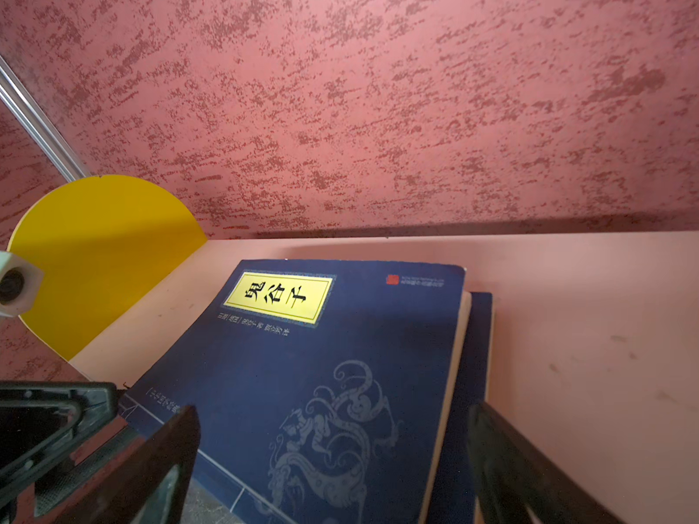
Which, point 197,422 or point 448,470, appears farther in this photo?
point 448,470

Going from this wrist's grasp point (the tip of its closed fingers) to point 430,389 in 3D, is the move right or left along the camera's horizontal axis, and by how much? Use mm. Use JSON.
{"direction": "right", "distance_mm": 40}

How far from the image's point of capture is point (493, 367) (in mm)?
151

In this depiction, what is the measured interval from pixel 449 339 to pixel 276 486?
0.095 meters

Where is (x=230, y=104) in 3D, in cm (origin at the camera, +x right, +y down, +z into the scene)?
(-14.8, -18.1, 34.9)

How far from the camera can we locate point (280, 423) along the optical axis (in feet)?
0.459

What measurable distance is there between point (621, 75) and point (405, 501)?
300 mm

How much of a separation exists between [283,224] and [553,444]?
1.277ft

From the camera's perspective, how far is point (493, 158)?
11.43 inches

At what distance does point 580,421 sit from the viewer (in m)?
0.125

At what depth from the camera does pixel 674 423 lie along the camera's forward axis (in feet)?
0.382

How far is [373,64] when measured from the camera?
272 mm

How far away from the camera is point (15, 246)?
248 mm

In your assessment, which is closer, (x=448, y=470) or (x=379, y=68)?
(x=448, y=470)

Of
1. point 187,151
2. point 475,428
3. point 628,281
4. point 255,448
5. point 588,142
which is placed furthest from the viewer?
point 187,151

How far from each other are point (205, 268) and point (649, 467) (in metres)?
0.366

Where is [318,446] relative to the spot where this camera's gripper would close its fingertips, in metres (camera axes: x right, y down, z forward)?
(-0.008, 0.025, 0.031)

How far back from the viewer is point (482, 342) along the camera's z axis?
0.489 feet

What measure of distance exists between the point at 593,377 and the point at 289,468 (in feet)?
0.444

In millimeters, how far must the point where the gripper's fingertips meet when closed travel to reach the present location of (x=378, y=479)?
36

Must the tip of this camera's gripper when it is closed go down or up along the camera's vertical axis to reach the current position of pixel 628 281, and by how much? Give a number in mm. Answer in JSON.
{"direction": "up", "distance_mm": 39}

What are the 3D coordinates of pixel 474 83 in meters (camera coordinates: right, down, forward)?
(0.106, -0.143, 0.257)

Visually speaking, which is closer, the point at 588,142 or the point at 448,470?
the point at 448,470

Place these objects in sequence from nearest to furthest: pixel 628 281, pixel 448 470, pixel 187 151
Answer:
1. pixel 448 470
2. pixel 628 281
3. pixel 187 151

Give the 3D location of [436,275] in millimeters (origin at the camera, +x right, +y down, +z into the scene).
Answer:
(47, 7, 167)

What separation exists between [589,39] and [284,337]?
0.289 metres

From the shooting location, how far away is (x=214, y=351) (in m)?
0.190
